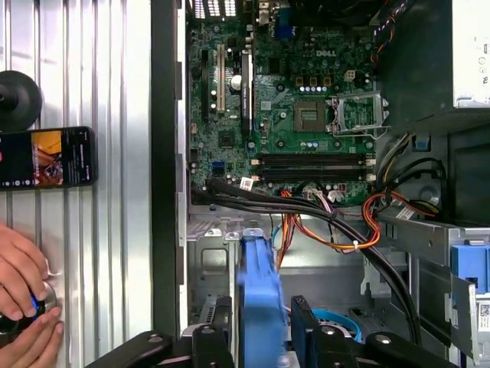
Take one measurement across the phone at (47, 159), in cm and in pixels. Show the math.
Real size ≈ 7.7 cm
Edge pixels: (46, 129), (48, 187)
Size in pixels = √((48 - 46)² + (187 - 129)²) = 58 px
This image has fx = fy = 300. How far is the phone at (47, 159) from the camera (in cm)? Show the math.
Distance = focal length × real size / size in pixels = 300 × 7.7 / 58 = 39.8 cm
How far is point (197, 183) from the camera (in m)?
0.397
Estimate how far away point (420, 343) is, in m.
0.276
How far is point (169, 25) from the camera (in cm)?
24.5
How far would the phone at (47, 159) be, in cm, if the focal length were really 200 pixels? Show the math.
Distance = focal length × real size / size in pixels = 200 × 7.7 / 58 = 26.6 cm
